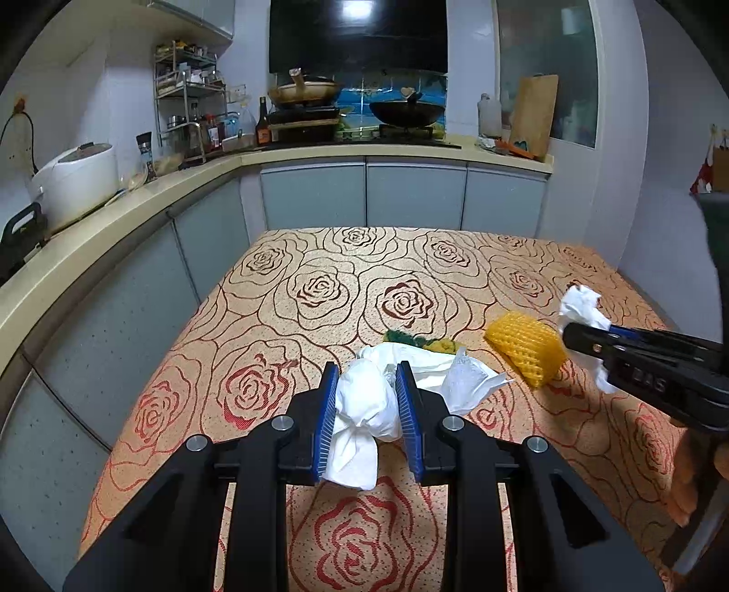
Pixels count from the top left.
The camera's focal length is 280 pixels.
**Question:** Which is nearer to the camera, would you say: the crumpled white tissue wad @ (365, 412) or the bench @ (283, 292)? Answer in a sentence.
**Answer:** Depth-wise, of the crumpled white tissue wad @ (365, 412) and the bench @ (283, 292), the nearer is the crumpled white tissue wad.

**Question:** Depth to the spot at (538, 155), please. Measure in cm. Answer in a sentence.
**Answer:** Along the camera's viewing axis, the spot at (538, 155) is 86.0 centimetres out.

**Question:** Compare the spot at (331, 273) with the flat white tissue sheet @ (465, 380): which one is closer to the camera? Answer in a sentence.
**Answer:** Comparing how far the spot at (331, 273) and the flat white tissue sheet @ (465, 380) are from the camera, the nearer is the flat white tissue sheet @ (465, 380).

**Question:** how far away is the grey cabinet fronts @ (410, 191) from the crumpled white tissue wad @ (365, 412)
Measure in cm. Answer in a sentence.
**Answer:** A string stretched from the crumpled white tissue wad @ (365, 412) to the grey cabinet fronts @ (410, 191) would measure 93.4 centimetres.

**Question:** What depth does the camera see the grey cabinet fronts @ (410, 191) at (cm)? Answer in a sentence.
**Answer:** From the look of it, the grey cabinet fronts @ (410, 191) are 91.4 centimetres from the camera.

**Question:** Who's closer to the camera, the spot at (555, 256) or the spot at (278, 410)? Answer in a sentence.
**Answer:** Between the spot at (555, 256) and the spot at (278, 410), the one that comes first in depth is the spot at (278, 410).

